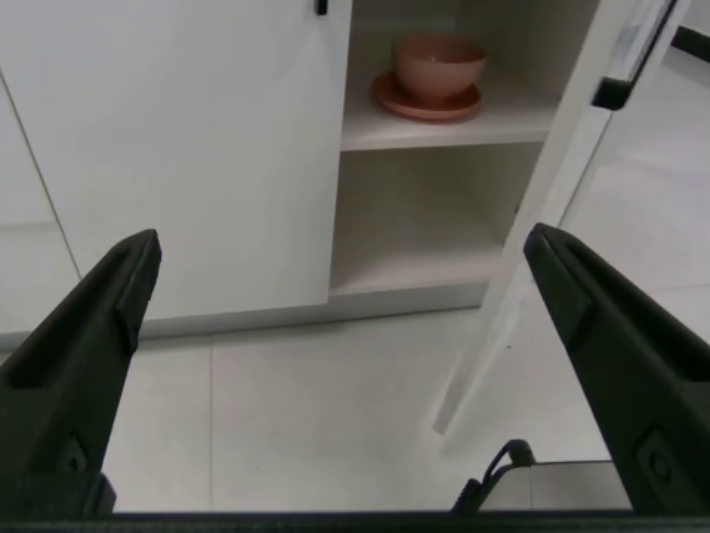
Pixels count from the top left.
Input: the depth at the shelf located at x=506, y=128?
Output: The depth is 746 millimetres.
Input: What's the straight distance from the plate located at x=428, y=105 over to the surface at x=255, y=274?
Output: 370 millimetres or so.
